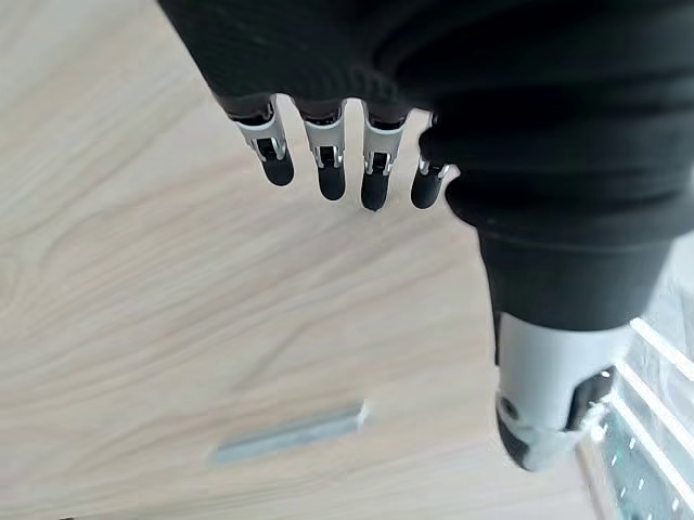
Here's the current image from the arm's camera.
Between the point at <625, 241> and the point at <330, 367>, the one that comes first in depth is the point at <625, 241>.
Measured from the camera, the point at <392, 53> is 2.3 inches away.
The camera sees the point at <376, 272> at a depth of 13.3 inches.
